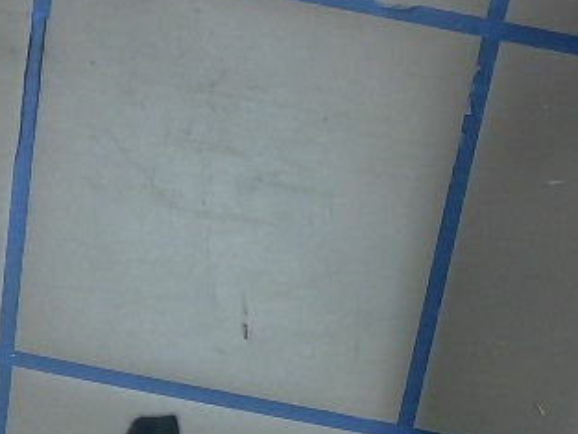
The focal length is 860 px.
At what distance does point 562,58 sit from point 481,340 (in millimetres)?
163

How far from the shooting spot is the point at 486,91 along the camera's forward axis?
0.450 metres

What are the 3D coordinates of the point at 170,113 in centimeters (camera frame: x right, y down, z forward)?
(-6.3, -5.6, 47.8)

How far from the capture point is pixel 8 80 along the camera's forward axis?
0.486 meters

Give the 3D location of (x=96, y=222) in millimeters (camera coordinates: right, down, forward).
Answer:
(-107, 3, 498)

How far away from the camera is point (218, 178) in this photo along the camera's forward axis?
0.483 meters

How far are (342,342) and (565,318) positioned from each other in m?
0.127

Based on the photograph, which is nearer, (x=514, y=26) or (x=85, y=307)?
(x=514, y=26)

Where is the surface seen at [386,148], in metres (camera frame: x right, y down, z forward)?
(0.053, -0.037, 0.465)

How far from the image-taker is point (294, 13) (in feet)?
1.496

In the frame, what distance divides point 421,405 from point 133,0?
0.276 metres

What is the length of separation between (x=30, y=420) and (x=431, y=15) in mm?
333

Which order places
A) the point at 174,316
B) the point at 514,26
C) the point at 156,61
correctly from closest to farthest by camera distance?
1. the point at 514,26
2. the point at 156,61
3. the point at 174,316

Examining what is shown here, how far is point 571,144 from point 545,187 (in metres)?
0.027

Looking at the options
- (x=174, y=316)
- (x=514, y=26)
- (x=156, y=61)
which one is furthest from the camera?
(x=174, y=316)

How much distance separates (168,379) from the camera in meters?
0.515

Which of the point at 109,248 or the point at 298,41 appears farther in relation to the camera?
the point at 109,248

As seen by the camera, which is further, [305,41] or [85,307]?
[85,307]

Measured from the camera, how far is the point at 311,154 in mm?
472

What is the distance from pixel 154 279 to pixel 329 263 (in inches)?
3.97

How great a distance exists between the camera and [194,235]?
49.2 centimetres

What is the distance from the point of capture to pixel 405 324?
0.487 m

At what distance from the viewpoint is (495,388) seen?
488 millimetres
